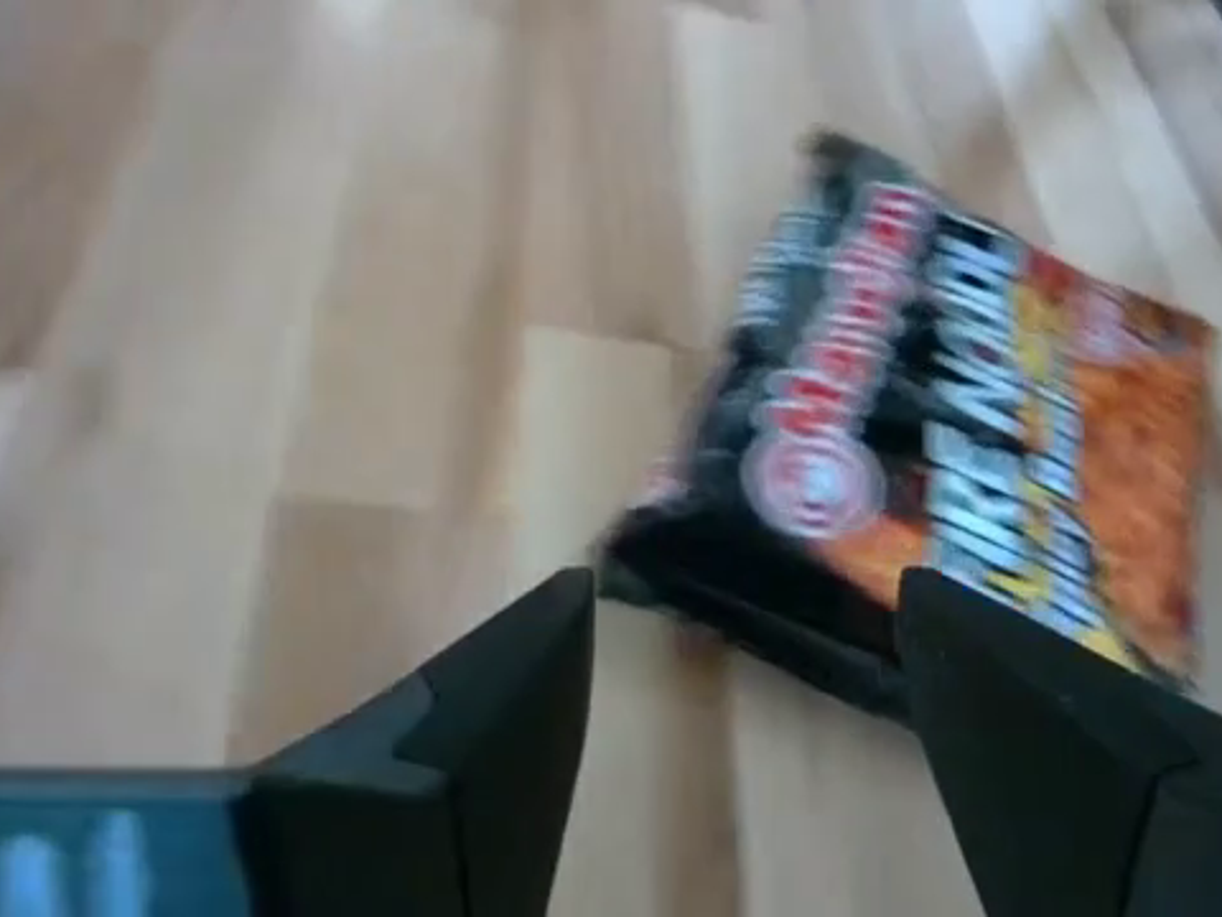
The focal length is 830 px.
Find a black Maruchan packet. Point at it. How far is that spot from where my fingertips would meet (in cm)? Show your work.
Where the fingertips would meet: pixel (759, 610), depth ≈ 11.0 cm
Black Maruchan packet: pixel (950, 419), depth ≈ 17.1 cm
Ahead = object depth - fingertip depth = 17.1 - 11.0 = 6.1 cm
Right of the fingertips ≈ 4.6 cm
Down from the fingertips ≈ -2.9 cm
Total distance = √(ahead² + right² + down²) = √(6.1² + 4.6² + (-2.9)²) = 8.2 cm
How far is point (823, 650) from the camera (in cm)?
15.3
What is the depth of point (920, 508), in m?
0.159
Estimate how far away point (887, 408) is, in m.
0.168
